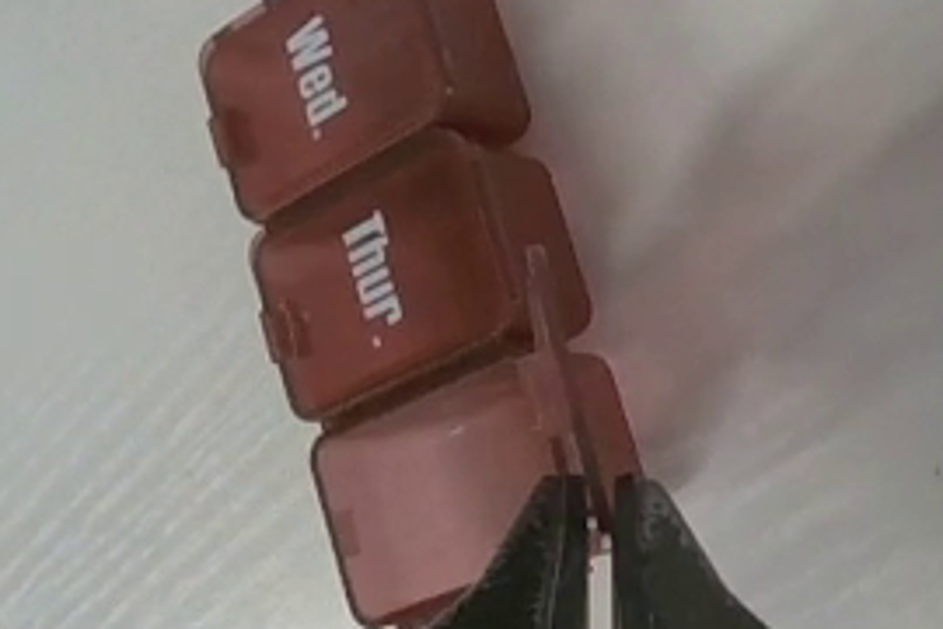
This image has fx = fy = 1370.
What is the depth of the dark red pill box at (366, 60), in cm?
18.7
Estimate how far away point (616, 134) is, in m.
0.18
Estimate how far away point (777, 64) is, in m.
0.17
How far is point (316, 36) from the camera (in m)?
0.18
